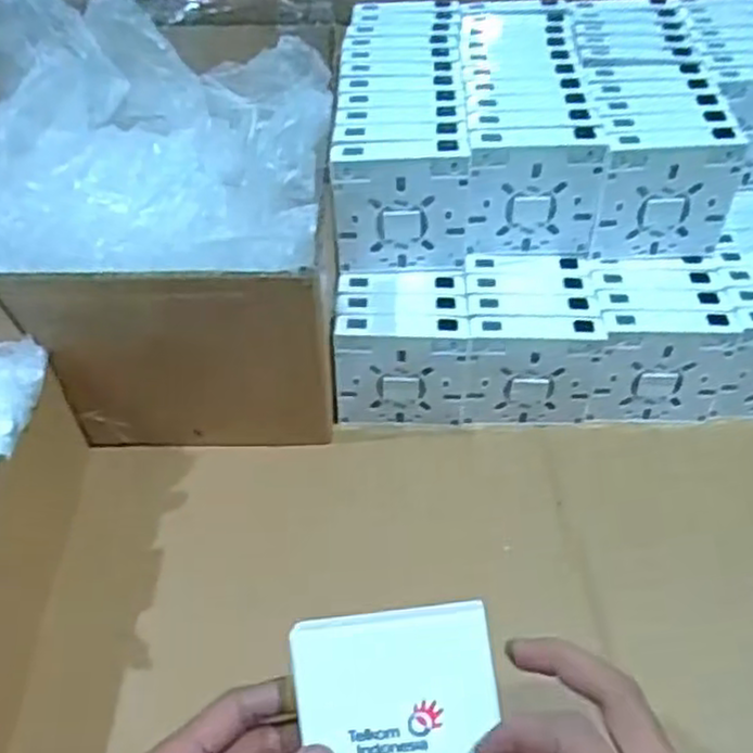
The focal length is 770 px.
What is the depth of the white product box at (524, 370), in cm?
52.0
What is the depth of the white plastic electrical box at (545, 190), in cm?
51.1
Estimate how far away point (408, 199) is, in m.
0.495
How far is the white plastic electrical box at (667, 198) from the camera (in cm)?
51.2
